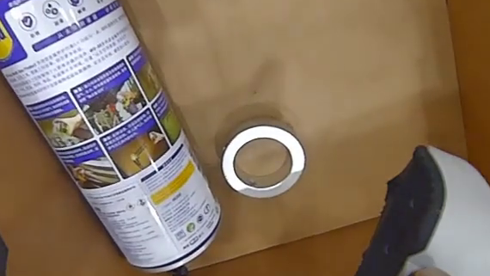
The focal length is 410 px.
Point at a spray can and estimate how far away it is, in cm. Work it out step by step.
Position in the image: (89, 100)
Edge pixels: (28, 115), (140, 40)
Span in the image = √((140 − 28)² + (115 − 40)²) = 135 px
Physical span ≈ 6.0 cm
Distance = focal length × physical span ÷ span in the image = 410 × 6.0 ÷ 135 = 18.2 cm
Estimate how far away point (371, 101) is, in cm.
23.9
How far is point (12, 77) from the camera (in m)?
0.174
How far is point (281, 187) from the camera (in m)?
0.252
